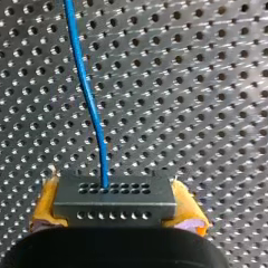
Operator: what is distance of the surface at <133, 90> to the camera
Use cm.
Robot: 34.6 cm
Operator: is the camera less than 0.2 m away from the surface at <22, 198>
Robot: no
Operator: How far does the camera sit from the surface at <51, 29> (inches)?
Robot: 13.2 in
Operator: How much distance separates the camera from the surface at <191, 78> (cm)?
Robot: 33.8 cm
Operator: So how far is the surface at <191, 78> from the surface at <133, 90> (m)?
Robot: 0.058 m
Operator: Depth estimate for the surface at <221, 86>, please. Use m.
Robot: 0.338 m
